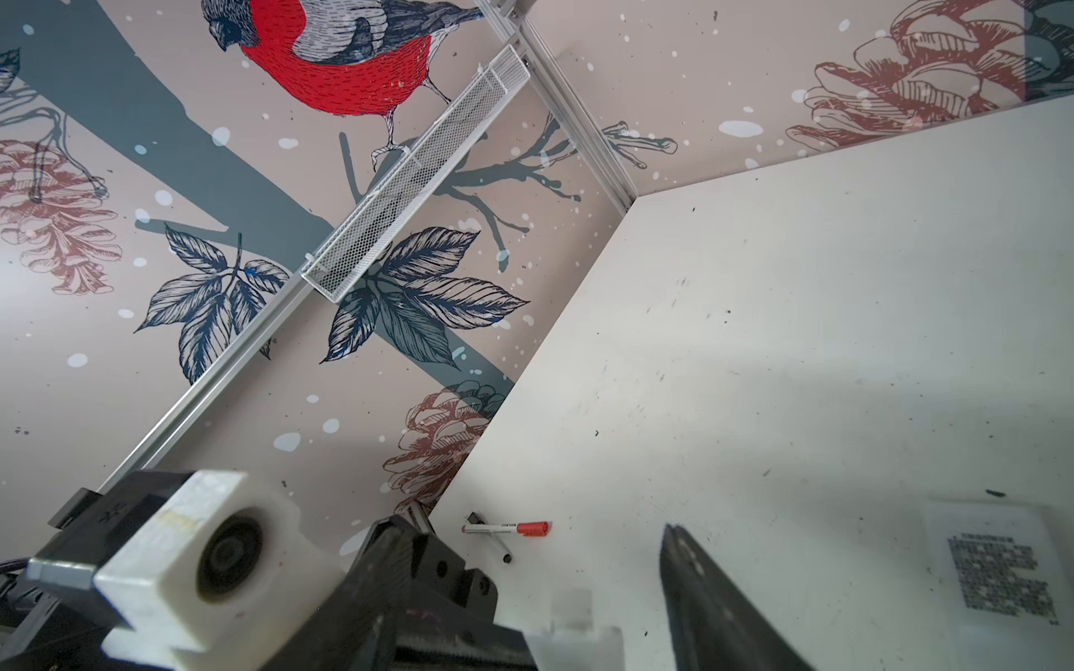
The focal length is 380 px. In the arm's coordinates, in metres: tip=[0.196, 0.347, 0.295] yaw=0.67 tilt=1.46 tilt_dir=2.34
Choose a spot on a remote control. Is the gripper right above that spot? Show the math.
Remote control: pixel (981, 523)
Spot straight below the gripper: below the picture
Offset right in the picture ≈ 0.129 m
Offset up in the picture ≈ 0.074 m
Picture right, in the arm's axes = (cos(yaw), sin(yaw)) = (cos(0.67), sin(0.67)) = (0.784, 0.621)
Picture up, in the arm's axes = (-sin(yaw), cos(yaw)) = (-0.621, 0.784)
Move = offset right × picture right + offset up × picture up = 0.129 × (0.784, 0.621) + 0.074 × (-0.621, 0.784) = (0.055, 0.138) m
Target = tip + move = (0.196, 0.347) + (0.055, 0.138) = (0.251, 0.485) m
Length of the move = √(0.055² + 0.138²) = 0.149 m
Lined up (within 0.02 m)? 0.149 ≥ 0.02, so no
